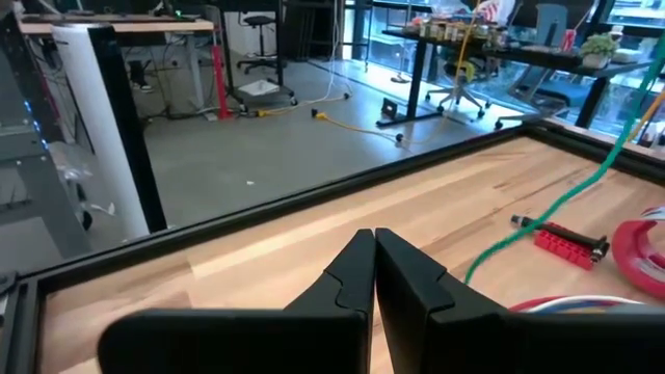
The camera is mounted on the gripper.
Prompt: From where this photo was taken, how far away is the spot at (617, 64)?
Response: about 1719 millimeters

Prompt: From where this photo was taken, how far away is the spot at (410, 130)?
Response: about 3028 millimeters

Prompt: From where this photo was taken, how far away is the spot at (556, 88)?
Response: about 2724 millimeters

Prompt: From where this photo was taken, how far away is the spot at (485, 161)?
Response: about 627 millimeters

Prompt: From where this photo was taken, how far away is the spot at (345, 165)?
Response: about 2391 millimeters

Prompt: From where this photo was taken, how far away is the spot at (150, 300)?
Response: about 327 millimeters

